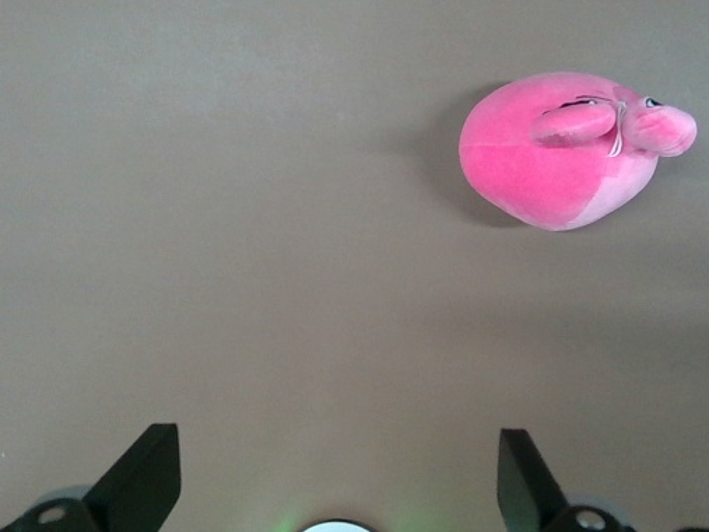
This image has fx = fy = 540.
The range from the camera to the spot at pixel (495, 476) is 26 inches.
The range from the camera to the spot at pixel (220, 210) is 25 inches.
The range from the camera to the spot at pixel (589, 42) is 22 inches.
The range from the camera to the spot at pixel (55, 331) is 27 inches.
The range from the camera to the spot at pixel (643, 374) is 24 inches.
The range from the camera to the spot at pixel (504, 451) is 6 inches.
